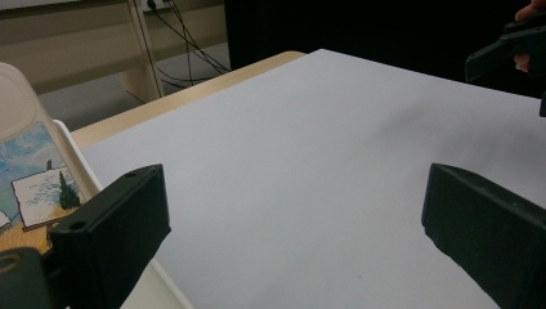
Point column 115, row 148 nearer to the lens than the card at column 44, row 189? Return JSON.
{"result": false}
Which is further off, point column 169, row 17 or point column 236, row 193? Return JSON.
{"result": "point column 169, row 17"}
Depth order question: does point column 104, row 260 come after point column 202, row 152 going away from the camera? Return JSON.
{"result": false}
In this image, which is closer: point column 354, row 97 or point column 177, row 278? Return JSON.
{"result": "point column 177, row 278"}
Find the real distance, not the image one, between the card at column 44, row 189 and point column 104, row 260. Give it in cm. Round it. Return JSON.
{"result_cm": 21}
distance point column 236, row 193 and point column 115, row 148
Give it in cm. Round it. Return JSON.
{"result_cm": 19}
